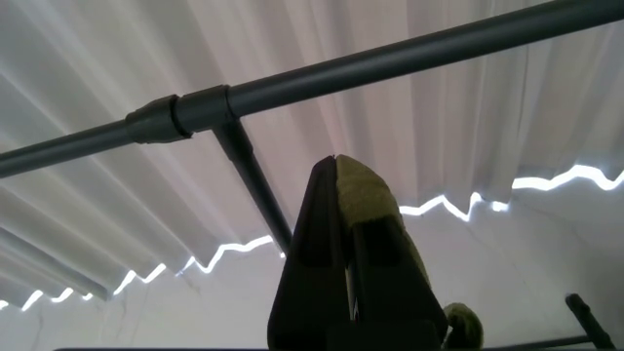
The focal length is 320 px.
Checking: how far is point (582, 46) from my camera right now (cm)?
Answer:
91.6 cm
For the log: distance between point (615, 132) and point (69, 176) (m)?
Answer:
1.948 m
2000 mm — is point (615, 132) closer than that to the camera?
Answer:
Yes
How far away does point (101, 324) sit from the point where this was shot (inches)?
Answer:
55.9 in
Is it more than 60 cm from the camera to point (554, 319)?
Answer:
Yes
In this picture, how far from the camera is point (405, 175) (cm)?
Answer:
123.7 cm
